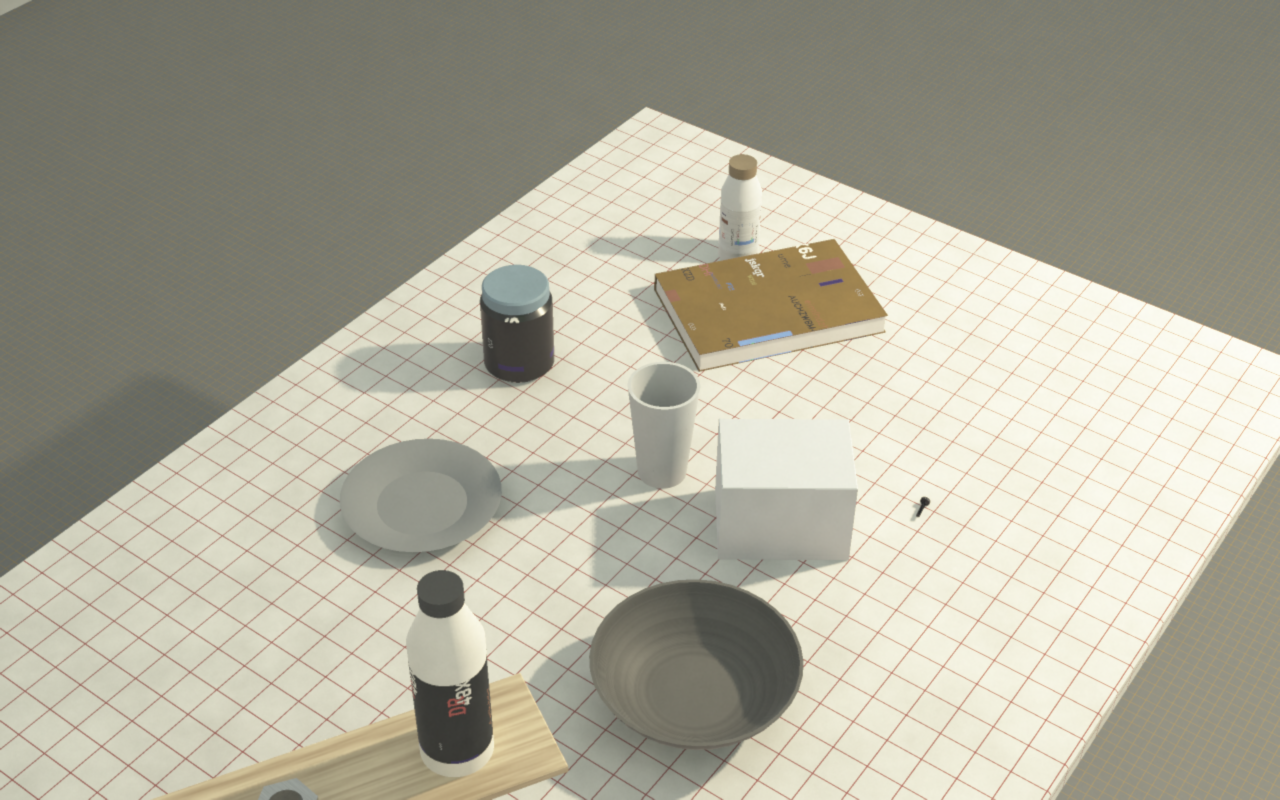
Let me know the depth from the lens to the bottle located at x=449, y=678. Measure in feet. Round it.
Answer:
around 4 ft
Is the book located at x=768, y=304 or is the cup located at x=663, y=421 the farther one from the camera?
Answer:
the book
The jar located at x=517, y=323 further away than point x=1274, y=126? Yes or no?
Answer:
no
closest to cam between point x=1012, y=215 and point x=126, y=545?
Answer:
point x=126, y=545
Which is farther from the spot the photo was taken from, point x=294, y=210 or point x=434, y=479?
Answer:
point x=294, y=210
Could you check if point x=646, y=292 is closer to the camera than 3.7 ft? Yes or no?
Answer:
no
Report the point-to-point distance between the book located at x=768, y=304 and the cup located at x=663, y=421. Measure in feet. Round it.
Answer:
around 1 ft
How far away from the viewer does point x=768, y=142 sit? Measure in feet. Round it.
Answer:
around 11 ft
